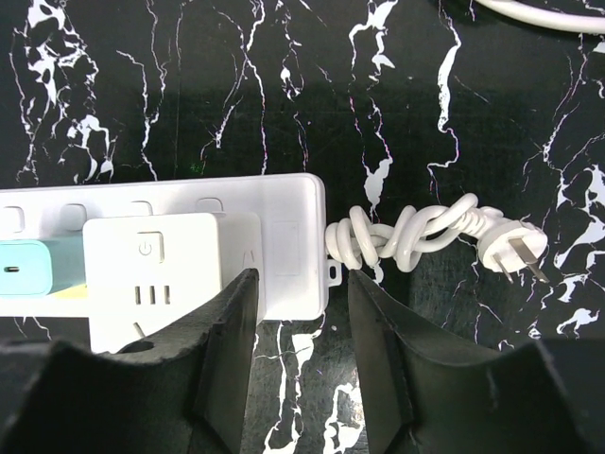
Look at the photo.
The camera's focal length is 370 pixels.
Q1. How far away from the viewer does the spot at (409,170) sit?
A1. ~21.4 cm

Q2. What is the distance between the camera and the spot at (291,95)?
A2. ~22.2 cm

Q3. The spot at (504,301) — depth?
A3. ~21.0 cm

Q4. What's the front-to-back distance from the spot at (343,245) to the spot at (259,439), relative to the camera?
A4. ~4.2 cm

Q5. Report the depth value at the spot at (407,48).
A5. ~21.1 cm

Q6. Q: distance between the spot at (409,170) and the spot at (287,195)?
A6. ~7.4 cm

